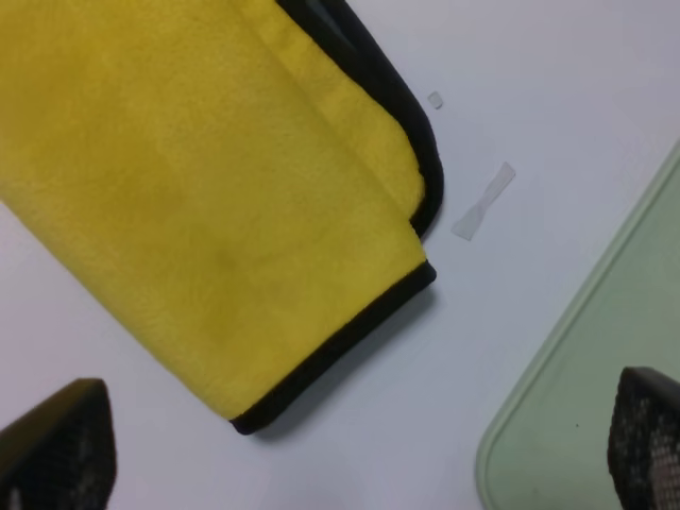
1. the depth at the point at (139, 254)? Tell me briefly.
Roughly 9.9 in from the viewpoint.
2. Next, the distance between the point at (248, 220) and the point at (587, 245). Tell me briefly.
Roughly 6.5 in.
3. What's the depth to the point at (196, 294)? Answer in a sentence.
Its depth is about 10.0 in.
